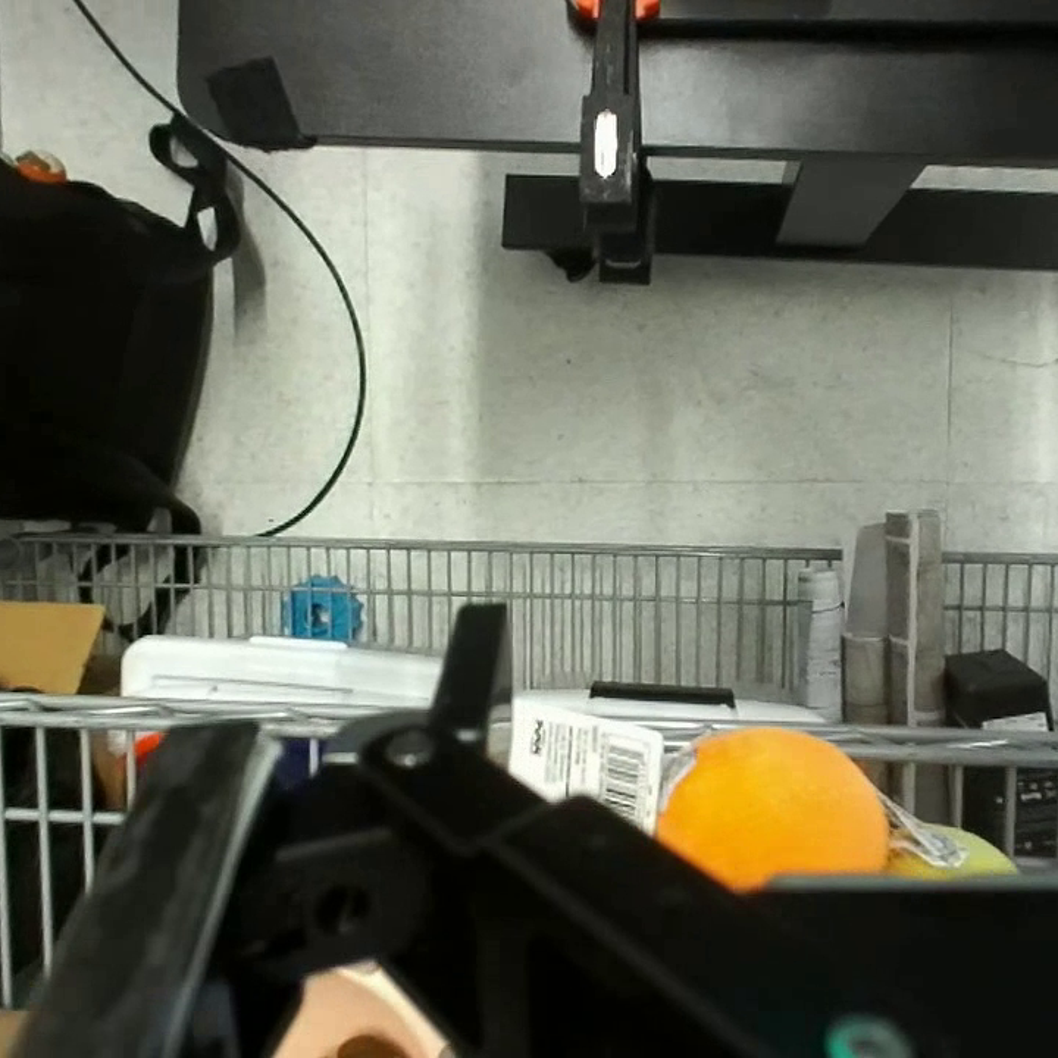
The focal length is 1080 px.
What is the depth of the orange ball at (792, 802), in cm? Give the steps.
Real size ≈ 7.7 cm
Opposite edges: (657, 821), (877, 791)
Size in the image = √((877 − 657)² + (821 − 791)²) = 222 px
Distance = focal length × real size / size in the image = 1080 × 7.7 / 222 = 37.5 cm
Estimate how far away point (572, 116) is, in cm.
36.9
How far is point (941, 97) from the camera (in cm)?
35.7
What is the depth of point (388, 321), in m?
1.169
